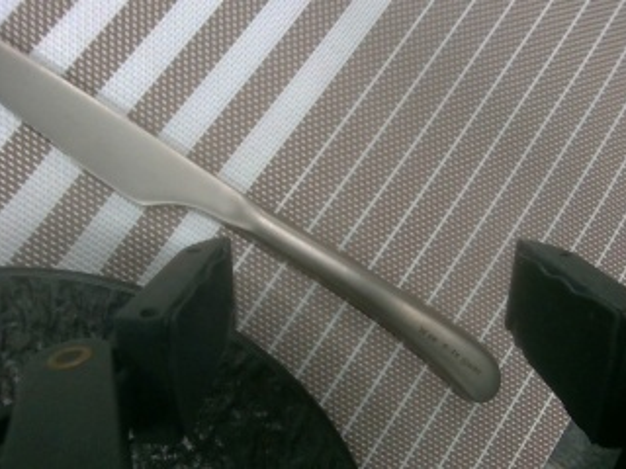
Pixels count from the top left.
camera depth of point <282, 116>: 14.7 cm
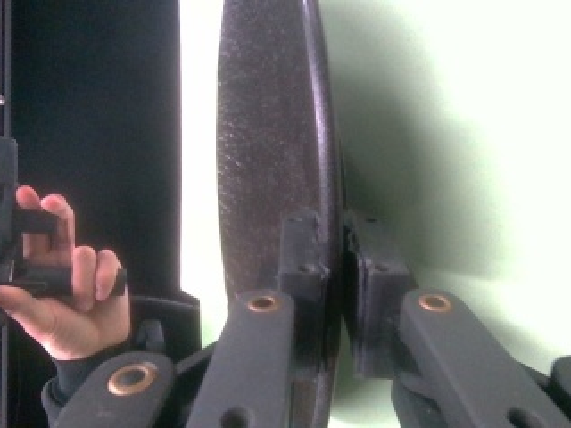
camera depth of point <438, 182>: 10.6 cm
